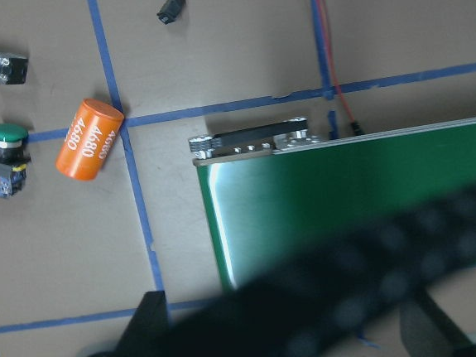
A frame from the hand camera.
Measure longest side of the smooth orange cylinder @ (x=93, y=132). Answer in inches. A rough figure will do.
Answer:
I'd say 3 inches.
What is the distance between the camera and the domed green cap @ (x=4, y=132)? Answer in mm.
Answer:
The depth is 424 millimetres.
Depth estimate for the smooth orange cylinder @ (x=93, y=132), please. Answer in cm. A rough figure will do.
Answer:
About 41 centimetres.
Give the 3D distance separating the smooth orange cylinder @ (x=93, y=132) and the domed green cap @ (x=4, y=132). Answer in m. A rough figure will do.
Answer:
Around 0.11 metres.
